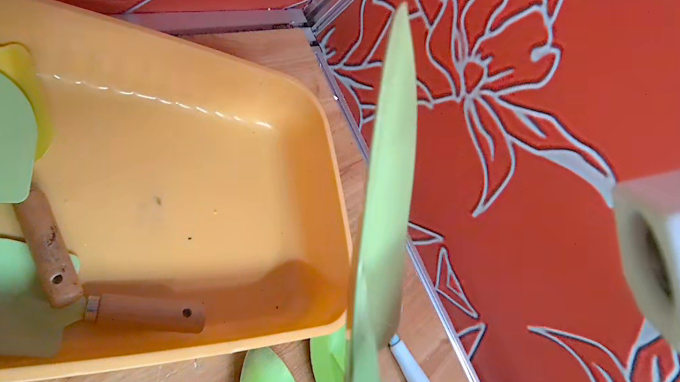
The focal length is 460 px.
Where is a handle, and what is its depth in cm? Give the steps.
Location: (45, 240)
Endpoints: (28, 195), (68, 304)
Apparent span = sqrt((68 - 28)**2 + (304 - 195)**2) = 116 px
True span ~ 8.0 cm
Distance = focal length * true span / apparent span = 460 * 8.0 / 116 = 31.7 cm
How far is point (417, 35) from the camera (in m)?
0.633
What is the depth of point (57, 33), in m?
0.351
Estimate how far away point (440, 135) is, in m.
0.649
